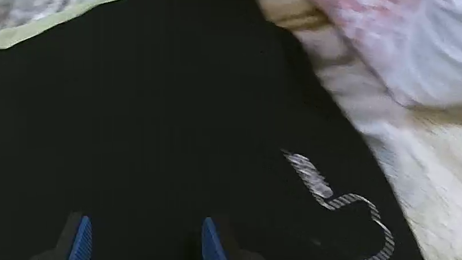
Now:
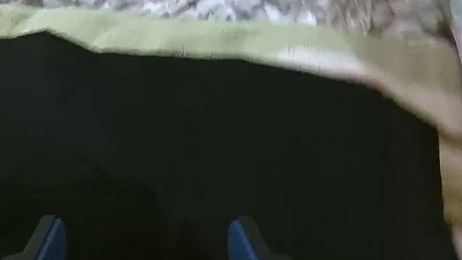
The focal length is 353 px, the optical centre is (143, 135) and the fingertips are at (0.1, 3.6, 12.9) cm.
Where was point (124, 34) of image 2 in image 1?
[25, 33]
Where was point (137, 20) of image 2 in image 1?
[30, 24]
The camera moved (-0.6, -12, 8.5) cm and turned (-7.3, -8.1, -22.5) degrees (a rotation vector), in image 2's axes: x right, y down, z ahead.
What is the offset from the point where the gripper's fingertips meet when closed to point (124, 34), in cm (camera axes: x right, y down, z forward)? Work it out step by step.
Match in image 1: (25, 33)
Lens distortion: too large to triangulate
Depth ≈ 31.3 cm
Right of the camera ≈ -1.8 cm
Down from the camera ≈ -9.2 cm
Offset = (right, down, depth) − fingertips = (-1.8, -9.2, 31.3) − (0.1, 3.6, 12.9) = (-1.9, -12.8, 18.4) cm
Would the fingertips close on that exact spot? no
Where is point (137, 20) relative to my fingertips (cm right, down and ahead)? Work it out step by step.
Match in image 1: (30, 24)
Lens distortion: too large to triangulate
Depth ≈ 33.0 cm
Right of the camera ≈ -0.6 cm
Down from the camera ≈ -11.2 cm
Offset = (right, down, depth) − fingertips = (-0.6, -11.2, 33.0) − (0.1, 3.6, 12.9) = (-0.7, -14.8, 20.1) cm
Would the fingertips close on that exact spot? no
